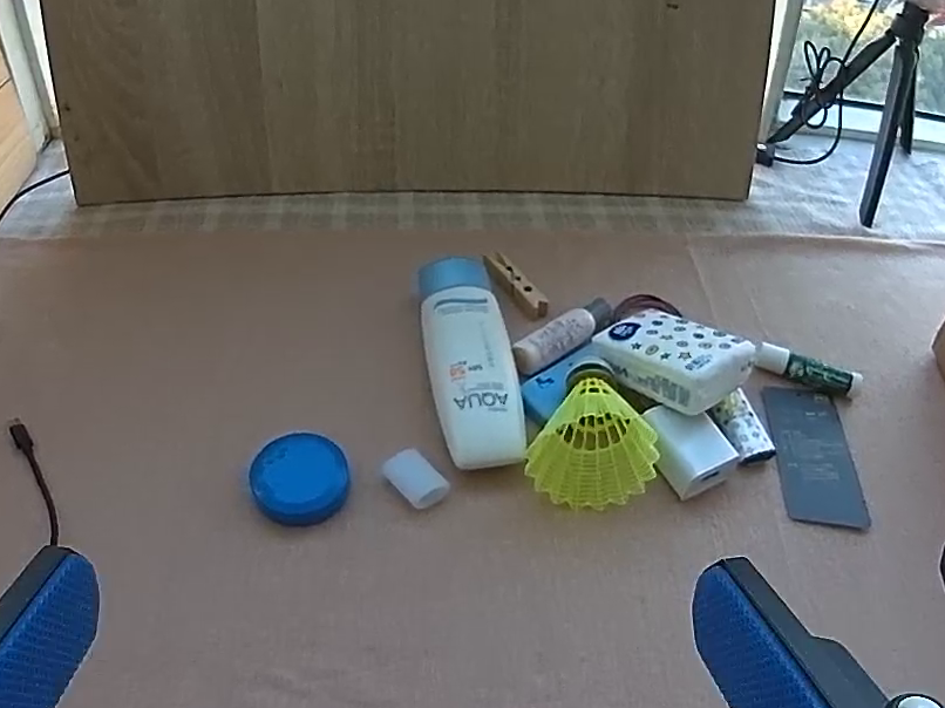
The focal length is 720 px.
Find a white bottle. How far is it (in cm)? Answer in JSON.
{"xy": [467, 344], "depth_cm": 38.6}
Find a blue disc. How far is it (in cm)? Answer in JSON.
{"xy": [298, 482], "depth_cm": 34.3}
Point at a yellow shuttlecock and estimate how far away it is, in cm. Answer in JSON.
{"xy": [598, 455], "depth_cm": 32.8}
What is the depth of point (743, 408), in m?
0.366
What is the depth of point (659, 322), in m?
0.381
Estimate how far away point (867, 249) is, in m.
0.480
